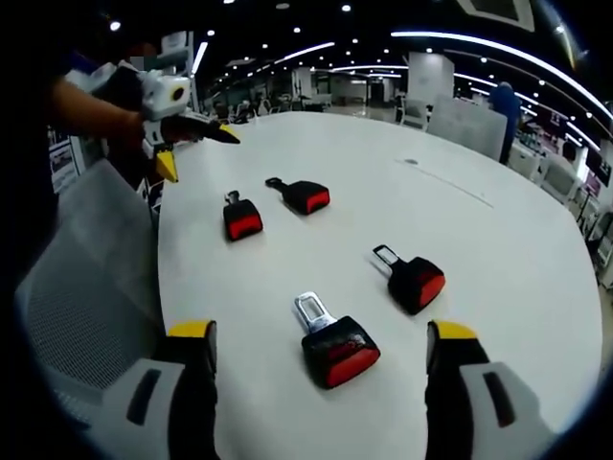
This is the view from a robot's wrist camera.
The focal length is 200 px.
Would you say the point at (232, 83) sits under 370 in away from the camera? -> yes
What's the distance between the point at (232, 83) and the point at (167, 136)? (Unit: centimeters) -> 616.9 cm
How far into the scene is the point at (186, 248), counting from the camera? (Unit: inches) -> 9.9 in
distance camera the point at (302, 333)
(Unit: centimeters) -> 15.9 cm
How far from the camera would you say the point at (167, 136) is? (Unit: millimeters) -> 247 mm
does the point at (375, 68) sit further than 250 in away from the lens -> no
